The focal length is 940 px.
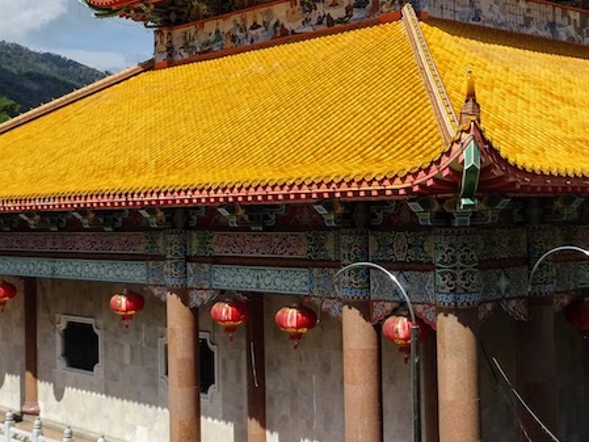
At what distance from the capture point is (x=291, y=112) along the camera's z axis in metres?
14.0

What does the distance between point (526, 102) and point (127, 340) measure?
9.08 m

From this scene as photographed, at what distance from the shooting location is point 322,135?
12.5 metres

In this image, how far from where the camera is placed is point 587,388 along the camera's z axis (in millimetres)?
15318

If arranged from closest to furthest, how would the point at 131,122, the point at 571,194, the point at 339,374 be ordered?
the point at 571,194
the point at 339,374
the point at 131,122

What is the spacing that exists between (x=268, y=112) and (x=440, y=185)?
220 inches

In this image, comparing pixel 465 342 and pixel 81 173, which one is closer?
pixel 465 342

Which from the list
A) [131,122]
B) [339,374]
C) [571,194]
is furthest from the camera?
[131,122]

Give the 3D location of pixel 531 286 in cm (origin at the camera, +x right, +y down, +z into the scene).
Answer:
(304, 84, 1185)

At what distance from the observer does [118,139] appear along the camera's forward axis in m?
17.1

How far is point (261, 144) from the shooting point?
13247 mm

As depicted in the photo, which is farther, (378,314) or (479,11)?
(479,11)

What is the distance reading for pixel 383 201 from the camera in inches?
461

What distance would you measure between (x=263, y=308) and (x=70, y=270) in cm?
424

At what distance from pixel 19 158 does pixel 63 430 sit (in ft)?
18.2

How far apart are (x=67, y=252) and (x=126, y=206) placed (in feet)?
14.3

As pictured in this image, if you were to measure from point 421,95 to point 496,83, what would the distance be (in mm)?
1843

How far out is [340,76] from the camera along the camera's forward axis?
14.5m

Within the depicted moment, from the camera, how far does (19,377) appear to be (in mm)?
21159

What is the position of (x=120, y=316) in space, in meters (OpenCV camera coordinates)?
(-3.28, 1.80, 18.02)

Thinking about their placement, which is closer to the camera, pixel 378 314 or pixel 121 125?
pixel 378 314

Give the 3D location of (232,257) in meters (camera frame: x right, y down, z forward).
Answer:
(-0.90, 0.54, 14.02)

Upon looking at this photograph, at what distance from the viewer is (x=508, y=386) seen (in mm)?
12092
